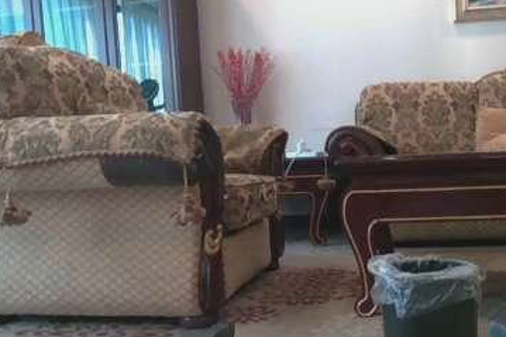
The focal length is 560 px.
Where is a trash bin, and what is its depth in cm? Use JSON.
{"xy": [429, 296], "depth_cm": 116.9}
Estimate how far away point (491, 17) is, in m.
3.706
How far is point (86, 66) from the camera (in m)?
2.196
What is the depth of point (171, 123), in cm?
148.1
